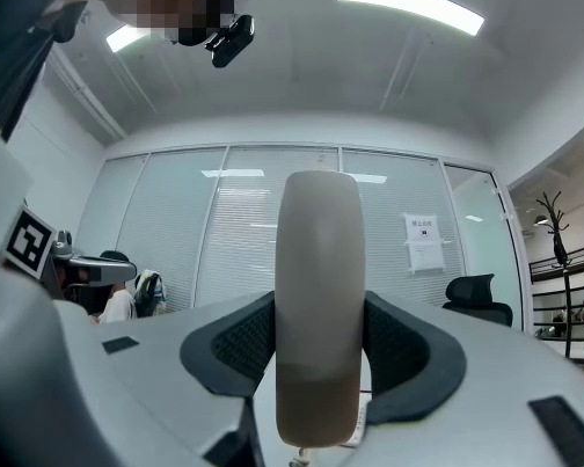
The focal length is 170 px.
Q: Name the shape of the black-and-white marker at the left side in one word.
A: Square
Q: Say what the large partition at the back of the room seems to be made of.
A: It seems to be made of glass panels set in a pale frame.
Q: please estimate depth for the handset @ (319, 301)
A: I'd estimate 0.08 metres.
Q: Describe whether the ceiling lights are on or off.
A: The ceiling lights are on.
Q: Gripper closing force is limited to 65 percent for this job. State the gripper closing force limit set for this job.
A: 65 percent
